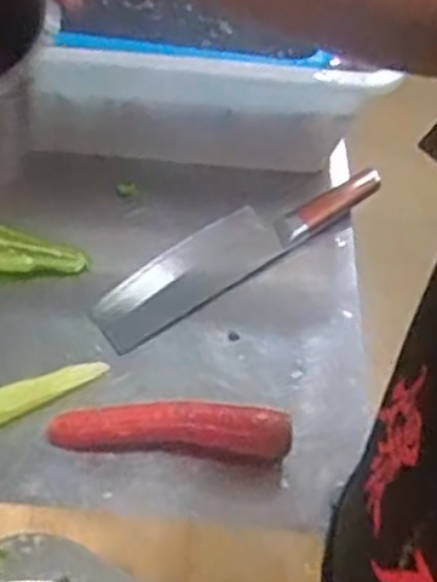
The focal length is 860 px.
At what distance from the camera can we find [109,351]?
0.74 m

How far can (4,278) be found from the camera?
30.75 inches

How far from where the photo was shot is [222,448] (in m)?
0.69

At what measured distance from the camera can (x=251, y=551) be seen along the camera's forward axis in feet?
2.11

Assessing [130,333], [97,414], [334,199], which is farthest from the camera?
[334,199]

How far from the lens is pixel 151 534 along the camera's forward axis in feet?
2.11

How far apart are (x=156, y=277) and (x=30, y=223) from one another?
0.485ft

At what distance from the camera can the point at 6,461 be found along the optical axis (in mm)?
688

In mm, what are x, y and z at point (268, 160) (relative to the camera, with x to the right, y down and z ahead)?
(50, -133, 887)

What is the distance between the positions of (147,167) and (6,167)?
0.482 feet

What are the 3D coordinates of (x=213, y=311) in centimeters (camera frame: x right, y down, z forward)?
(-0.5, 1.9, 78.2)

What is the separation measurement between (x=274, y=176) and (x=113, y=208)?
16.8 centimetres

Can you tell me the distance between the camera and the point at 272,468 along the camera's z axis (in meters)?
0.70

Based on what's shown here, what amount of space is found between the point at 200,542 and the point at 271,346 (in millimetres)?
191

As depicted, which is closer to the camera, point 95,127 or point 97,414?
point 97,414

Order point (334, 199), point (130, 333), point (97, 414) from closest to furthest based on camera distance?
1. point (97, 414)
2. point (130, 333)
3. point (334, 199)

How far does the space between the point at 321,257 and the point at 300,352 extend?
110 millimetres

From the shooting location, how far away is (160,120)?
815 mm

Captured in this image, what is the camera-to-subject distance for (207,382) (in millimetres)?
737

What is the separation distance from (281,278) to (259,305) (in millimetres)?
38

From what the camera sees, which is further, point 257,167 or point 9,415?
point 257,167

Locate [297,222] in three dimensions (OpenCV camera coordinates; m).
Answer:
(0.075, -0.066, 0.835)

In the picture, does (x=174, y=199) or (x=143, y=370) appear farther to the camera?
(x=174, y=199)
